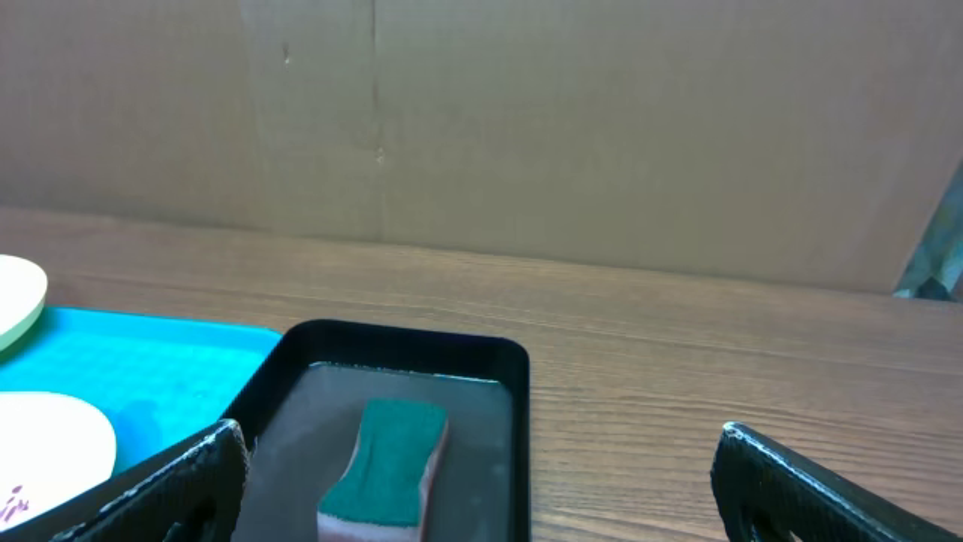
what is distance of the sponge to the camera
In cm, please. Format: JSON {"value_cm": 25.3}
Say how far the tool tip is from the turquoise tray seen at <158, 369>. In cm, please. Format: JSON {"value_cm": 38.2}
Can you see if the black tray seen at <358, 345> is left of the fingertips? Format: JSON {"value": true}
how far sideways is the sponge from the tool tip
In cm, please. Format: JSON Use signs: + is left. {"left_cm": 5.5}
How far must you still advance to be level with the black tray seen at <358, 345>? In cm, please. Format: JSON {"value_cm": 25.9}
